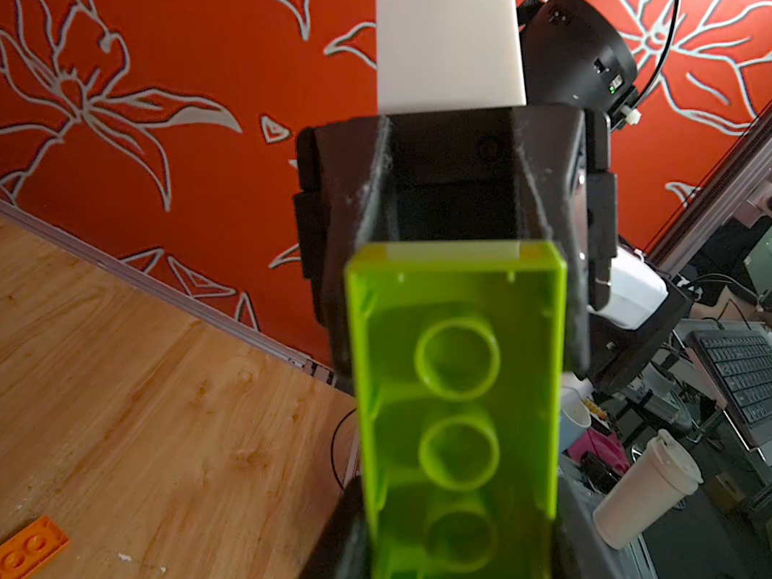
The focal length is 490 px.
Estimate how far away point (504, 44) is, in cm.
14.7
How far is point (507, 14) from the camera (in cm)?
14.9
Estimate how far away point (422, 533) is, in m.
0.083
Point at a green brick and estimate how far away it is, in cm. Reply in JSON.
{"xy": [424, 338], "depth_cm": 7.5}
